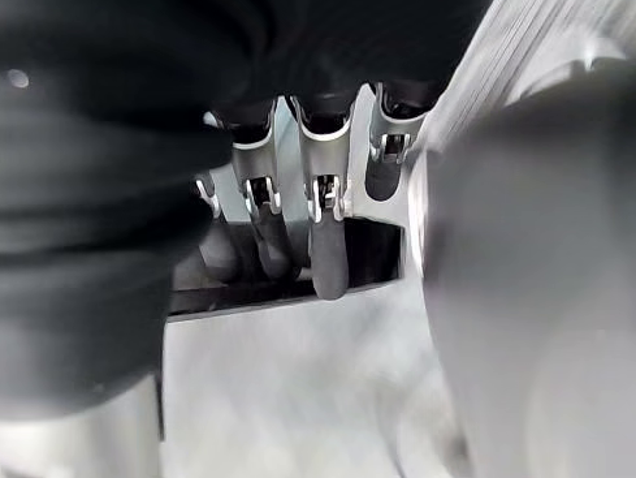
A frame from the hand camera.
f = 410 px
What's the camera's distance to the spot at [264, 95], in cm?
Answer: 8.6 cm
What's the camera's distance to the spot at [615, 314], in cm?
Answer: 16.6 cm
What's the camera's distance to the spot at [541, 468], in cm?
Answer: 16.9 cm
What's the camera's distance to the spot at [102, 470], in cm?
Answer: 6.1 cm
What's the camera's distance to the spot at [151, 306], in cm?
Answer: 6.3 cm
